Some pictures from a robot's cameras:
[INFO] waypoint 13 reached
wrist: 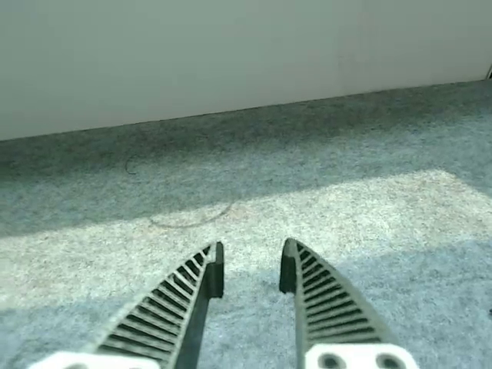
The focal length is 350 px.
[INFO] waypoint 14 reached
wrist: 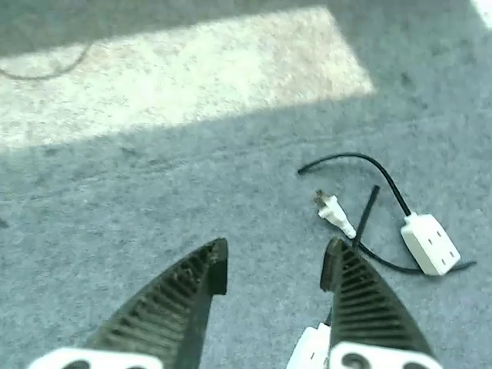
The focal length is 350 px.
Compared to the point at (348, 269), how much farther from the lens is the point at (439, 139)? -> Roughly 226 millimetres.
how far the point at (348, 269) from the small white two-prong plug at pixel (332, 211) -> The distance is about 191 millimetres.
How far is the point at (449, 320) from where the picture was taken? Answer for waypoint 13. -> Looks like 223 millimetres.
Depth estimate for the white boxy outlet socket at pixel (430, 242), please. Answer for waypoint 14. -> Roughly 299 millimetres from the viewpoint.
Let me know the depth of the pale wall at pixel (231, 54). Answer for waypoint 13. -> Approximately 418 millimetres.
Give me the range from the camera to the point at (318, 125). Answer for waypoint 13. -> Close to 422 millimetres.
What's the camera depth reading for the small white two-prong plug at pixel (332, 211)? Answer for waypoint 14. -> That's 293 millimetres.
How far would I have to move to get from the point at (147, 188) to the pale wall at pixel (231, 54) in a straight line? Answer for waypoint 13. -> Around 193 millimetres, point to point.
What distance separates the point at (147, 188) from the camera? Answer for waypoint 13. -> Roughly 345 millimetres from the viewpoint.
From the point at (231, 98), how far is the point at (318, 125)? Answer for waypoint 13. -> The distance is about 120 millimetres.
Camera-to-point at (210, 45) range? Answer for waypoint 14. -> Roughly 307 millimetres from the viewpoint.
